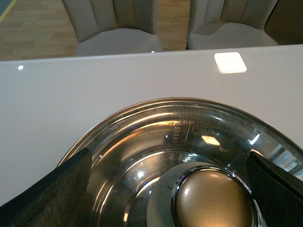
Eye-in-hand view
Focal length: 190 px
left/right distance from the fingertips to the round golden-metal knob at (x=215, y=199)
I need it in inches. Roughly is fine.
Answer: 1 in to the right.
